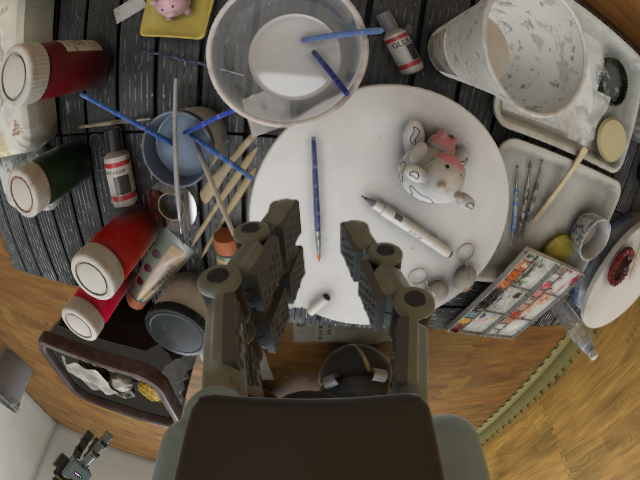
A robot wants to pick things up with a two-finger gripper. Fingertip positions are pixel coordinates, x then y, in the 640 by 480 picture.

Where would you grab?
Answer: [[458, 294], [468, 251]]

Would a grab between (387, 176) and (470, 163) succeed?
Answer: Yes

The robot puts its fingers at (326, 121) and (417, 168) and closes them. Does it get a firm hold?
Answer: No

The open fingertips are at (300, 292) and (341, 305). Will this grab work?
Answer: Yes

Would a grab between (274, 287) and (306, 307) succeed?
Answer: No

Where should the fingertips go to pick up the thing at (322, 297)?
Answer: [[307, 295], [328, 308]]

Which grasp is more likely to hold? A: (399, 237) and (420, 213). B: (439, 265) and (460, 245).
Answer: A

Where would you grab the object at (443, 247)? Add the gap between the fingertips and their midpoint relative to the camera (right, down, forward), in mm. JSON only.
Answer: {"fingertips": [[399, 237], [419, 213]], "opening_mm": 34, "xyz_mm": [94, -15, 304]}

